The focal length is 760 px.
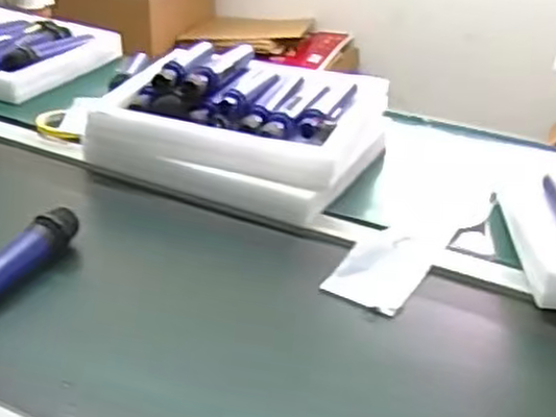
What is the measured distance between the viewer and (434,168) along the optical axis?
3.736 feet

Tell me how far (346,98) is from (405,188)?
0.534 feet

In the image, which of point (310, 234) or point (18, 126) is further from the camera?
point (18, 126)

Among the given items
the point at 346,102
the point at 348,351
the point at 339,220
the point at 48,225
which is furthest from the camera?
the point at 346,102

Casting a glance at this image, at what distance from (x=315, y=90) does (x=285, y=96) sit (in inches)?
2.50

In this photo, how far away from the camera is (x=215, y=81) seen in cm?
105.7

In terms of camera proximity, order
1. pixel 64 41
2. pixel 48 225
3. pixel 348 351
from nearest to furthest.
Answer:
pixel 348 351 < pixel 48 225 < pixel 64 41

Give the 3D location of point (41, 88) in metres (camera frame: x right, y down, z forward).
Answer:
(-0.401, -0.204, 1.276)

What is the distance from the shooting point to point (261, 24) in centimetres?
272.9

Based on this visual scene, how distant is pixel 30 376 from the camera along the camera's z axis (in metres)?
0.707

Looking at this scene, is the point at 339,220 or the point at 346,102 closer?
the point at 339,220

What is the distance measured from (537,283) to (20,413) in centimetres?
53.4

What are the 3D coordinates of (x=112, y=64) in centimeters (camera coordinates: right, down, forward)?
(-30.7, -26.8, 139.8)

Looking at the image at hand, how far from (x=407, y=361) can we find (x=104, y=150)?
50.4 centimetres

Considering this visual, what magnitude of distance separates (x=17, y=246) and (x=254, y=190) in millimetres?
293

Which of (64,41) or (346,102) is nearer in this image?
(346,102)

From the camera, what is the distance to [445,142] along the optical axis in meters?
1.152

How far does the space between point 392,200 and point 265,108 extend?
0.810 feet

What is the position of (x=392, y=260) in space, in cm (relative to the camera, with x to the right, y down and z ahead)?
(13.2, 5.9, 88.1)

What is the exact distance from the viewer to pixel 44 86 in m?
1.281

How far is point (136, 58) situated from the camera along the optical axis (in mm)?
1371

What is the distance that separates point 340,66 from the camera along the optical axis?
2.621 m

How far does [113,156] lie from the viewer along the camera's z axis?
3.341ft
